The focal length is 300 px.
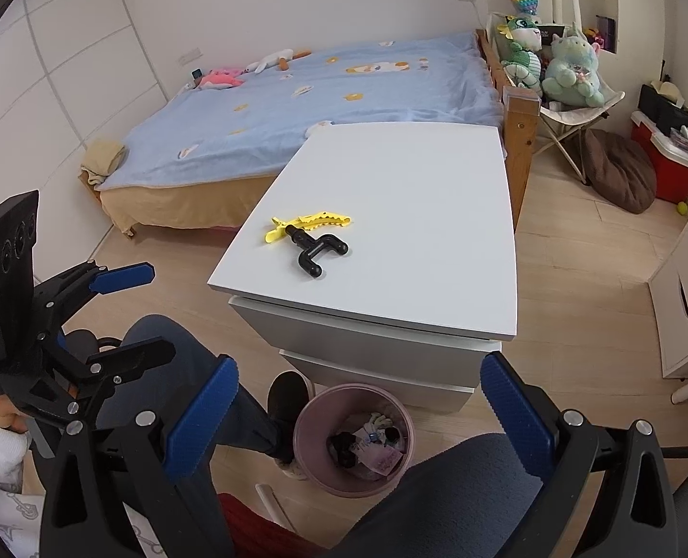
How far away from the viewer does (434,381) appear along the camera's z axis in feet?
1.291

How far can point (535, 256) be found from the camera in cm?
78.6

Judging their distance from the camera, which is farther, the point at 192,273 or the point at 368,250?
the point at 192,273

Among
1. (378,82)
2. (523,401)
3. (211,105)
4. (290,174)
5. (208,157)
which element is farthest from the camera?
(211,105)

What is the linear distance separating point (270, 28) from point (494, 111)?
158.2 centimetres

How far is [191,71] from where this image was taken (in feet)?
5.214

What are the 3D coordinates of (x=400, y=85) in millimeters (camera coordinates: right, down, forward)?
(178, -637, 808)

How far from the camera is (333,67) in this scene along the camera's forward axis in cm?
110.8

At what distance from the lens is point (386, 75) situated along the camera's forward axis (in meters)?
0.909

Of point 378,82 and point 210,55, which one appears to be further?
point 210,55

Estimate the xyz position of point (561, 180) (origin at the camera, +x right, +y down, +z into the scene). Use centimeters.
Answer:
(91.4, -41.5, 94.1)

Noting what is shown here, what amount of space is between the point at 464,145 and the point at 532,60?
2.930 ft

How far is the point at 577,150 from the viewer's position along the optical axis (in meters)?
0.918

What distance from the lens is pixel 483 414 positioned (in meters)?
0.580

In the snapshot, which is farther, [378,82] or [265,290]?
[378,82]

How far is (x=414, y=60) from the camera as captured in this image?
98.8cm

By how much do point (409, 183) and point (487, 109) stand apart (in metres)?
0.337

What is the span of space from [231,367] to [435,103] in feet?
2.543

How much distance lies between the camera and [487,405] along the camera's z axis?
0.589m

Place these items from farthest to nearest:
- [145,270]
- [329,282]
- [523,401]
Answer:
[329,282] > [145,270] > [523,401]

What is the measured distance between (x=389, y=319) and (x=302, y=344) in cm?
19.9

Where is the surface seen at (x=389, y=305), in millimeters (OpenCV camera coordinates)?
(41, 25, 267)

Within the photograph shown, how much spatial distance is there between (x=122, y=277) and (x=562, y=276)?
99.7 centimetres
